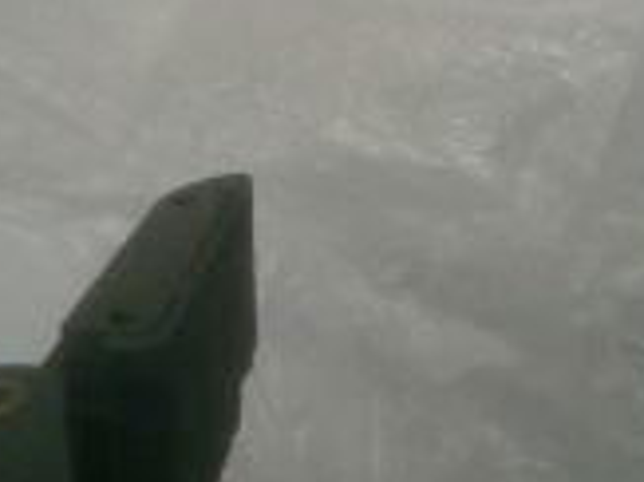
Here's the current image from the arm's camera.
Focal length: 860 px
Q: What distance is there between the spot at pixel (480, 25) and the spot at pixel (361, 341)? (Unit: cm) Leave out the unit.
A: 7.3
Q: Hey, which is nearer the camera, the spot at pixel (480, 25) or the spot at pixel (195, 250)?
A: spot at pixel (195, 250)
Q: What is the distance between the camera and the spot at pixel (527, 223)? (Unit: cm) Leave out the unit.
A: 16.4
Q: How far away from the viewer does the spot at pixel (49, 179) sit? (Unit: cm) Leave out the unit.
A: 17.9
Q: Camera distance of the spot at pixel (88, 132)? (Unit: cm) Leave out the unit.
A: 18.2
